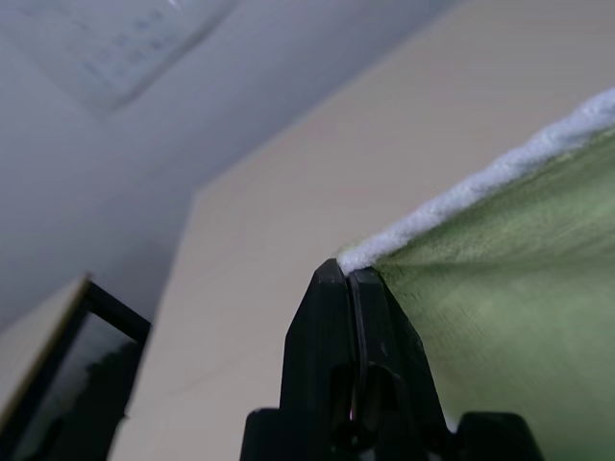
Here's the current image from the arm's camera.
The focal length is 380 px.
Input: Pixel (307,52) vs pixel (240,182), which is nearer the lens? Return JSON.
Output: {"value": "pixel (240,182)"}
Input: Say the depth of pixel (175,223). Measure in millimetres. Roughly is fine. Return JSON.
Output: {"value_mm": 1464}
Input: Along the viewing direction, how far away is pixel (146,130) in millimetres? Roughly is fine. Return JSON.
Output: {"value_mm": 1264}
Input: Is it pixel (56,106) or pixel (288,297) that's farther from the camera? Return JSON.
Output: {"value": "pixel (56,106)"}
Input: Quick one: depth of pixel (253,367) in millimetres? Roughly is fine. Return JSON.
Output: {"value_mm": 381}
